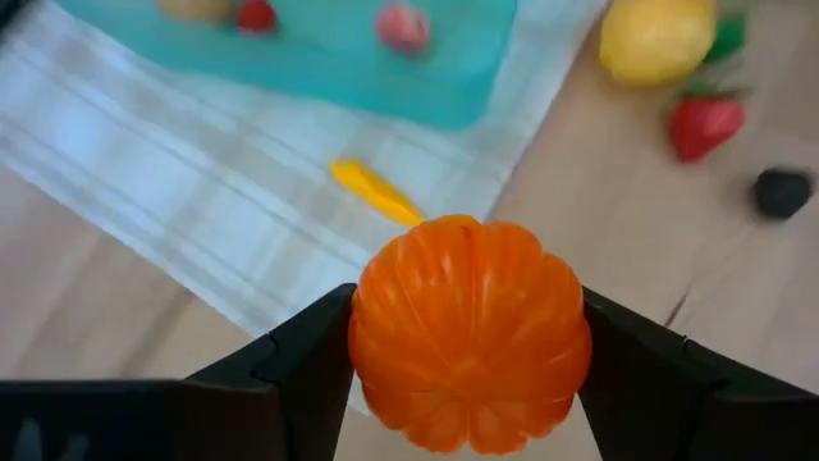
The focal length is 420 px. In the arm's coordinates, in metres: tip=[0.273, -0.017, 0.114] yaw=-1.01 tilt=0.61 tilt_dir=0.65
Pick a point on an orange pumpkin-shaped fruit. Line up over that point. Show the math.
Orange pumpkin-shaped fruit: at (470, 339)
Spot straight below the gripper: (451, 306)
Error right in the picture ≈ 0.002 m
Error up in the picture ≈ -0.010 m
Picture right, in the arm's axes = (cos(yaw), sin(yaw)) = (cos(-1.01), sin(-1.01)) = (0.532, -0.847)
Picture up, in the arm's axes = (-sin(yaw), cos(yaw)) = (0.847, 0.532)
Move = error right * picture right + error up * picture up = 0.002 * (0.532, -0.847) + (-0.010) * (0.847, 0.532) = (-0.007, -0.007) m
Goal = tip + move = (0.273, -0.017) + (-0.007, -0.007) = (0.266, -0.024) m
Length of the move = sqrt((-0.007)^2 + (-0.007)^2) = 0.010 m
Lined up to begin with (within 0.02 m)? 0.010 < 0.02, so yes
